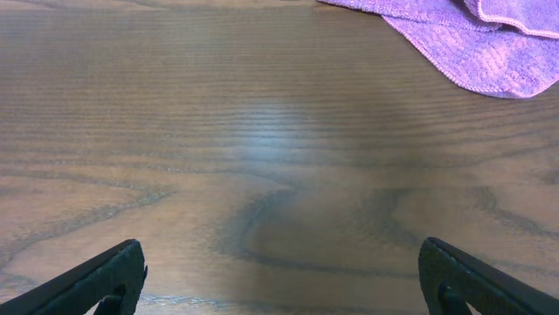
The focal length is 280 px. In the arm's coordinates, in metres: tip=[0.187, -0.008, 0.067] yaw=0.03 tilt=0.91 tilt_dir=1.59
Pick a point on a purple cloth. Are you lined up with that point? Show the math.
Purple cloth: pixel (487, 40)
Where the gripper would land if lowered vertically: (274, 278)
Error right in the picture ≈ 0.184 m
Error up in the picture ≈ 0.193 m
Picture right, in the arm's axes = (cos(yaw), sin(yaw)) = (cos(0.03), sin(0.03)) = (1.000, 0.030)
Picture up, in the arm's axes = (-sin(yaw), cos(yaw)) = (-0.030, 1.000)
Move = error right × picture right + error up × picture up = 0.184 × (1.000, 0.030) + 0.193 × (-0.030, 1.000) = (0.178, 0.199) m
New position = tip + move = (0.187, -0.008) + (0.178, 0.199) = (0.365, 0.191) m
Distance to move = √(0.178² + 0.199²) = 0.267 m
Lined up (within 0.02 m)? 0.267 ≥ 0.02, so no
